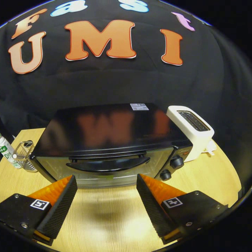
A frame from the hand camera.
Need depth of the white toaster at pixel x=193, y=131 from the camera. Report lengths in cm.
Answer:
29.6 cm
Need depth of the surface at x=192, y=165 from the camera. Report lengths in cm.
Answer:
36.5 cm
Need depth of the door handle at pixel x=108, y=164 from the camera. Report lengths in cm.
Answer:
16.1 cm
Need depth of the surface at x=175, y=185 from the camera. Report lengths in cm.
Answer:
29.7 cm
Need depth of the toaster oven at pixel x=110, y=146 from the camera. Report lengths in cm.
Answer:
18.1 cm
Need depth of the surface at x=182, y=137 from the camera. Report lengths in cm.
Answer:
21.5 cm
